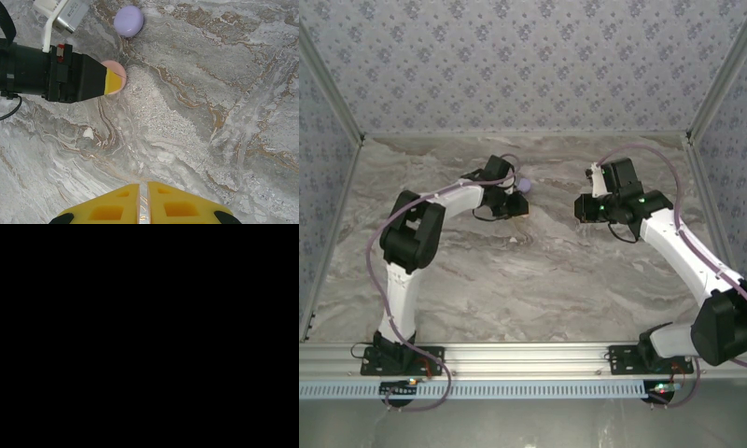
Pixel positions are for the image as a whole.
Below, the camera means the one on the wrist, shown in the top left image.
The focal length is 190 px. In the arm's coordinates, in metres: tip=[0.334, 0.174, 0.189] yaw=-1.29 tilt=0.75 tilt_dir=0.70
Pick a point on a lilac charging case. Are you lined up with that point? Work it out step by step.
Lilac charging case: pixel (128, 21)
Where the gripper would land if lowered vertically: (191, 171)
Error right in the image ≈ -0.076 m
Error up in the image ≈ 0.226 m
Image right, in the arm's axes = (cos(yaw), sin(yaw)) = (cos(-1.29), sin(-1.29)) = (0.277, -0.961)
Image up, in the arm's axes = (-sin(yaw), cos(yaw)) = (0.961, 0.277)
Move = error right × image right + error up × image up = -0.076 × (0.277, -0.961) + 0.226 × (0.961, 0.277) = (0.196, 0.136) m
Target = tip + move = (0.334, 0.174) + (0.196, 0.136) = (0.530, 0.310) m
Distance to move = √(0.196² + 0.136²) = 0.239 m
Lined up (within 0.02 m)? 0.239 ≥ 0.02, so no
